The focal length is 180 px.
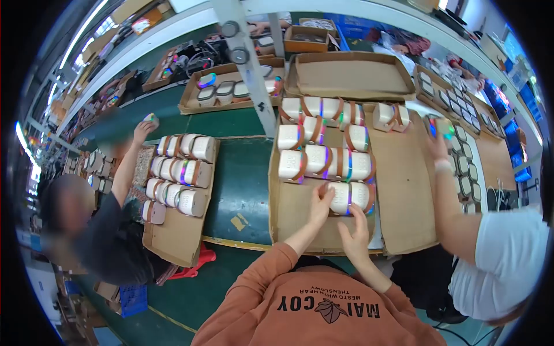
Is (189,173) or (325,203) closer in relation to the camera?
(325,203)

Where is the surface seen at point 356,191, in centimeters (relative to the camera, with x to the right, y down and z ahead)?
(20.2, 2.6, 46.2)

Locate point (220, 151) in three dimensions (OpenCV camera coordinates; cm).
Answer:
(-24.9, -12.0, 66.6)

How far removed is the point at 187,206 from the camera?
20.94 inches

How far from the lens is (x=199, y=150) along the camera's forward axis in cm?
58.7

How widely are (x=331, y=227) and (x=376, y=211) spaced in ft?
0.503

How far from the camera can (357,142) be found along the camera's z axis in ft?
1.635

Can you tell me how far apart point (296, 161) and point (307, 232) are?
0.670ft

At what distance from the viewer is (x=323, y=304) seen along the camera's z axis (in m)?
0.221

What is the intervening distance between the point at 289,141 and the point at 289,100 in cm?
15.8

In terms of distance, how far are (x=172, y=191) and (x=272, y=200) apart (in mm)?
379

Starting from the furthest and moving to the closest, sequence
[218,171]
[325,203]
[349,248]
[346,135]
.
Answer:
[218,171]
[346,135]
[325,203]
[349,248]

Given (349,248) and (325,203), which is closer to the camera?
(349,248)

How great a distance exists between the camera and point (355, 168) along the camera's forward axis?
484 mm

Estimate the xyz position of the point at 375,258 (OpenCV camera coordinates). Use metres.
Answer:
(0.368, 0.307, 0.591)

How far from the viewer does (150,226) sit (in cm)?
59.0

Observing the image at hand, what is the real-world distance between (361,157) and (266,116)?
318 millimetres

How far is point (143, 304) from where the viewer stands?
1007 millimetres

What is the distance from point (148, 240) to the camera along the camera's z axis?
1.882ft

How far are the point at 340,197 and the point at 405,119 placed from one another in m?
0.401

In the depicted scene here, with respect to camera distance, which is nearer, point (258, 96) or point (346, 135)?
point (258, 96)

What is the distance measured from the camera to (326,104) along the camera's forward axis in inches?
21.69

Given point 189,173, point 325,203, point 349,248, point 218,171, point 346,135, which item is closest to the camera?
point 349,248
